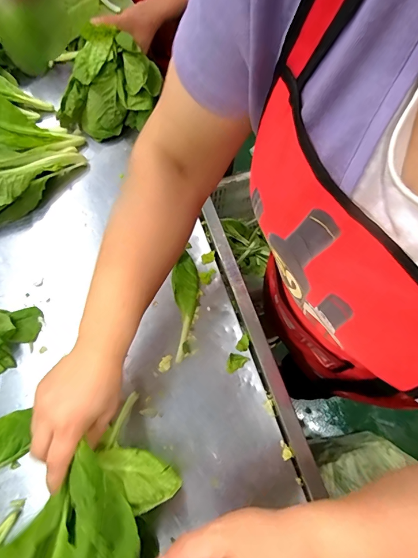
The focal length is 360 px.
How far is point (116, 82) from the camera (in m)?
0.547
